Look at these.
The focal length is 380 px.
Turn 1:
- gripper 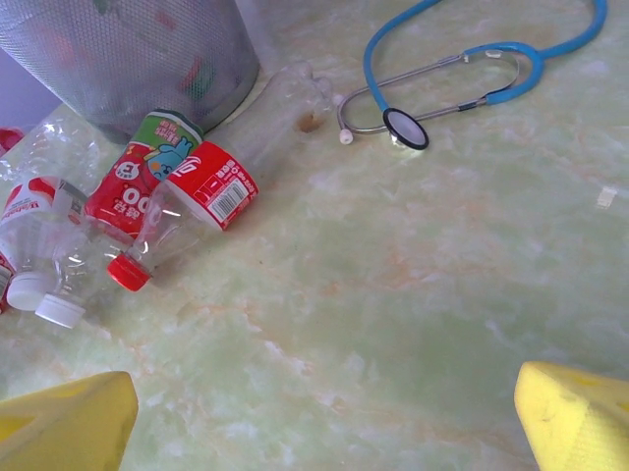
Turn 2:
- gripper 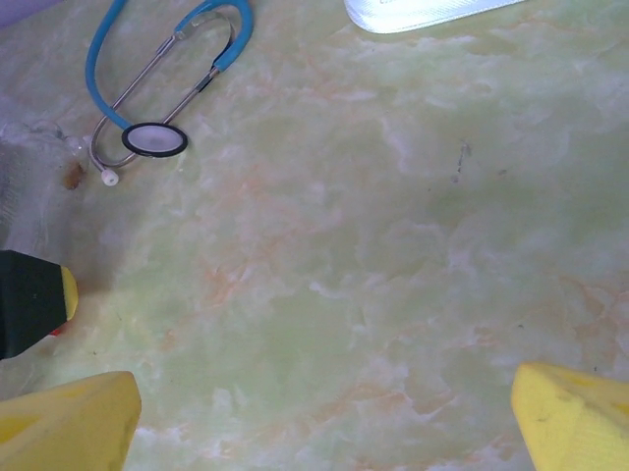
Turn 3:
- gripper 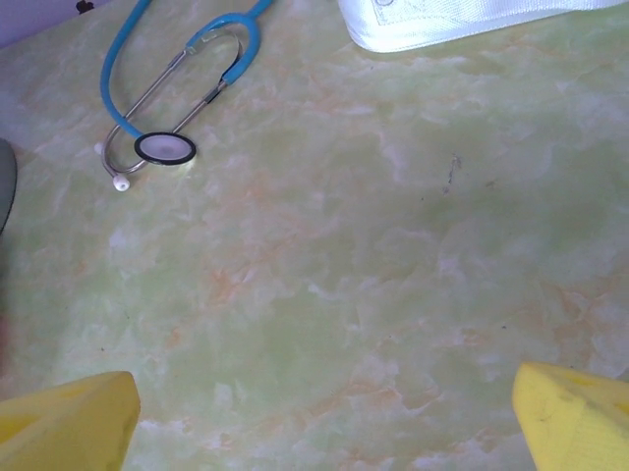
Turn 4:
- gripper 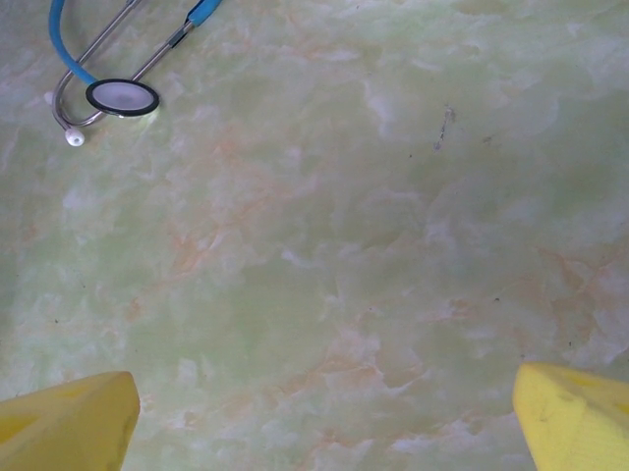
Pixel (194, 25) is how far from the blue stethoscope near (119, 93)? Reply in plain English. 7.5 cm or so.
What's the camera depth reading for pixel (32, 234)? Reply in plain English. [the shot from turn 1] 33.2 cm, roughly.
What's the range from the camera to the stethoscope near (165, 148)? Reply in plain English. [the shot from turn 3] It's about 30.2 cm away.
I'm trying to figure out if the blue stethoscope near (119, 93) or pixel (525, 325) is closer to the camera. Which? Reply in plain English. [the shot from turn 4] I'd say pixel (525, 325).
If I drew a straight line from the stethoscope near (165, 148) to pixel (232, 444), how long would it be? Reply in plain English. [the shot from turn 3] roughly 21.9 cm
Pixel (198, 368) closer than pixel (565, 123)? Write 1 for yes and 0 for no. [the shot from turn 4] 0
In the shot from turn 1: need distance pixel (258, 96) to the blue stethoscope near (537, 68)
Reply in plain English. The distance is about 26.0 cm.
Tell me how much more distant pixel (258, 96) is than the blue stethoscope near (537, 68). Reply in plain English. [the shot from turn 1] Around 7.9 cm, I think.
